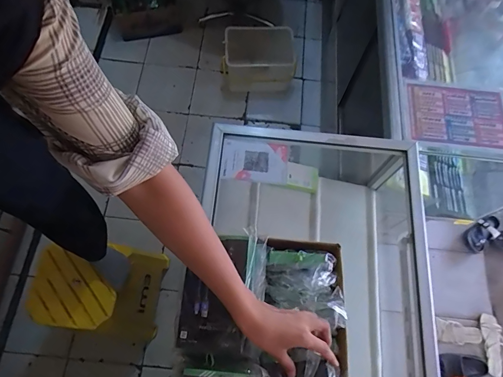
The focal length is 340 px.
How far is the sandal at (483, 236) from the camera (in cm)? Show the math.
Edge pixels: (463, 235), (502, 235)
True size ~ 18.7 cm
Apparent size = 502 - 463 = 39 px
Distance = focal length * true size / apparent size = 340 * 18.7 / 39 = 163.0 cm
